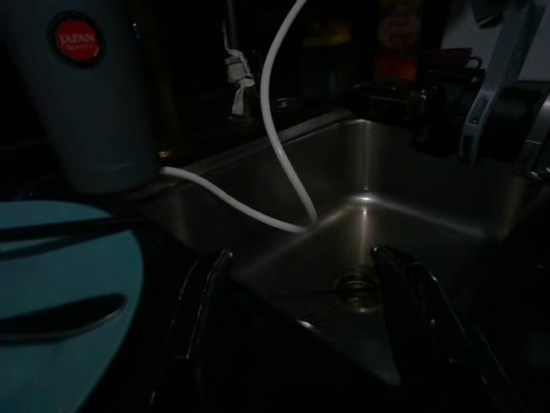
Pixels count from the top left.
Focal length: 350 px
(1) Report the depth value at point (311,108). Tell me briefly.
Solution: 687 mm.
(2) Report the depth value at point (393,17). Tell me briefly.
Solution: 685 mm.
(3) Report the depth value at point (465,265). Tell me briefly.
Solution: 570 mm.
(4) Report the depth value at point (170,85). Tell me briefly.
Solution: 476 mm.
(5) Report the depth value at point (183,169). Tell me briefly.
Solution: 473 mm.
